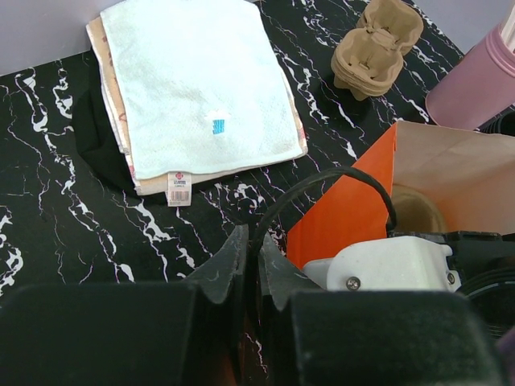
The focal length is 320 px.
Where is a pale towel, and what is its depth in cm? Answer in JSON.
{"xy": [185, 70], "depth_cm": 43.8}
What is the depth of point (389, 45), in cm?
51.7
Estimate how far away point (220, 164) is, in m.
0.43
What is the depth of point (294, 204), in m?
0.45
